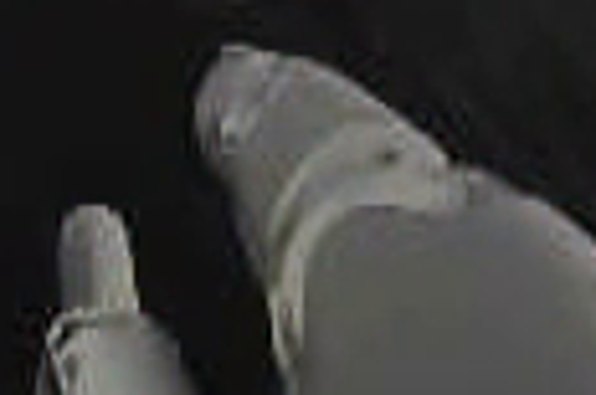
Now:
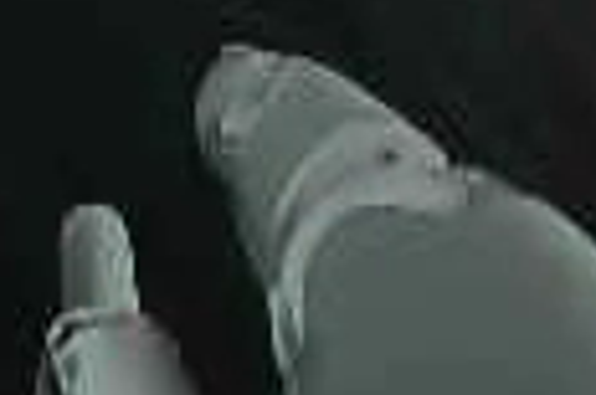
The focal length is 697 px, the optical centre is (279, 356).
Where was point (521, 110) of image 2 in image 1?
[521, 110]
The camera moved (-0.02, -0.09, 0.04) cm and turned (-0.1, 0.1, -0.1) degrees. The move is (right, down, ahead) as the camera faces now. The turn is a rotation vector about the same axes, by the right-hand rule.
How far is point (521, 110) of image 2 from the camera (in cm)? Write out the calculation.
Match in image 1: (521, 110)
Lens distortion: too large to triangulate
Depth ≈ 107.9 cm
